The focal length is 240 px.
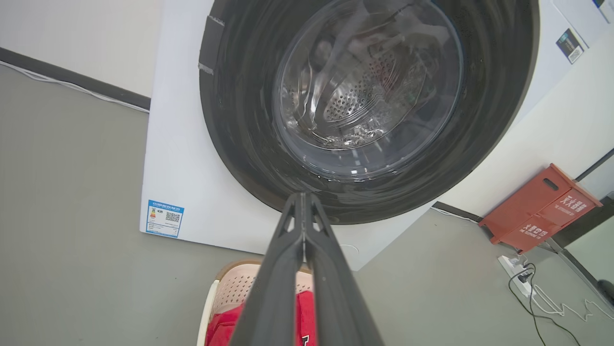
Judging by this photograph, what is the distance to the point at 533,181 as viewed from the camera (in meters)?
1.426

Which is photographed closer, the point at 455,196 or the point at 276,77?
the point at 276,77

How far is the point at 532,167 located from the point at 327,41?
1715mm

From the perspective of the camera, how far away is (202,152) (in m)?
0.406

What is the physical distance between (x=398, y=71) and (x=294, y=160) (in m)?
0.232

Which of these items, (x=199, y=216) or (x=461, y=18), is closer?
(x=461, y=18)

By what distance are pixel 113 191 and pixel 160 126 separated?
38.2cm

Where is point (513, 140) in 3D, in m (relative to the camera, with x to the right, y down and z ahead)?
(1.134, -0.227, 1.239)

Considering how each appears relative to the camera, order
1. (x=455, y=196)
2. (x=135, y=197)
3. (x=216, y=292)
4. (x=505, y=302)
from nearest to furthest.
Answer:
1. (x=216, y=292)
2. (x=135, y=197)
3. (x=505, y=302)
4. (x=455, y=196)

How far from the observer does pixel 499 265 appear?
1341 mm

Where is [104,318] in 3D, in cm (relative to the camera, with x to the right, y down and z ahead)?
(-36.3, 24.7, 41.0)

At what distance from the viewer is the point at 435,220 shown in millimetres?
1397

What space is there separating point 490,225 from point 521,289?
1.597ft

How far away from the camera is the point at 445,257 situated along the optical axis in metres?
1.138

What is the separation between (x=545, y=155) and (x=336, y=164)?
1.603 m

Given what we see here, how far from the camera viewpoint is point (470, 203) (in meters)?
1.546

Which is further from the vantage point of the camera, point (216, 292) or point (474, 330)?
point (474, 330)

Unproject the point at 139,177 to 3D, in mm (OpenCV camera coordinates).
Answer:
(-478, -16, 675)

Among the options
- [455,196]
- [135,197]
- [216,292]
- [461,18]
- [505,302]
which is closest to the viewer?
[461,18]

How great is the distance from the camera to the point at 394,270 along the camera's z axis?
90.1 centimetres

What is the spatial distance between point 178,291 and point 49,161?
489 mm

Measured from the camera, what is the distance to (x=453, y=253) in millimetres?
1209

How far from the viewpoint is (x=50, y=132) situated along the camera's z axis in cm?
64.2
